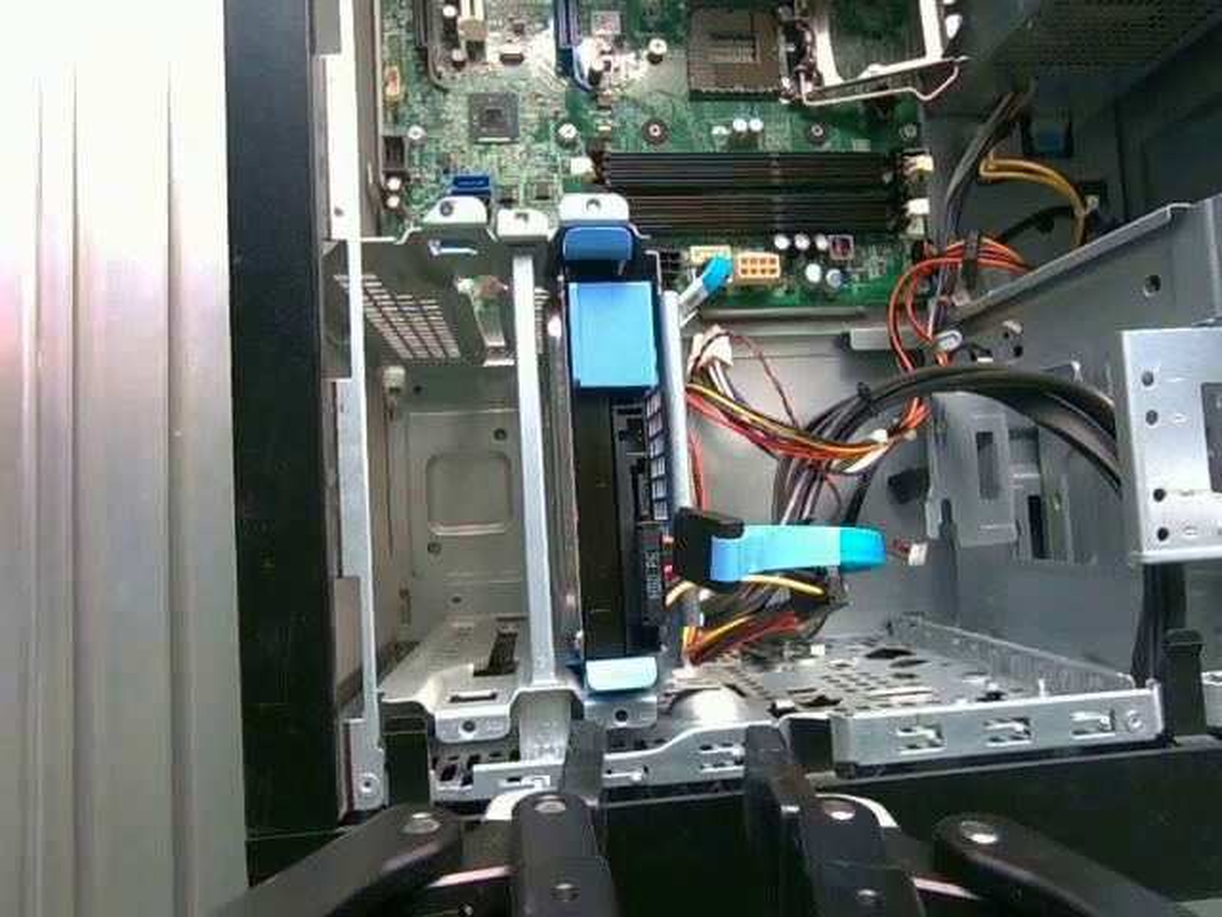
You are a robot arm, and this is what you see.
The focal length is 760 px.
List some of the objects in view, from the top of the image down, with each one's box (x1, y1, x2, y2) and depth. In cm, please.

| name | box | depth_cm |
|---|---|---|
| green motherboard | [382, 0, 918, 309] | 33.5 |
| orange wire | [888, 241, 1025, 432] | 34.3 |
| blue cable connector | [678, 256, 733, 315] | 29.2 |
| black cable bundle | [773, 363, 1121, 525] | 24.1 |
| blue cable connector | [672, 508, 886, 590] | 14.0 |

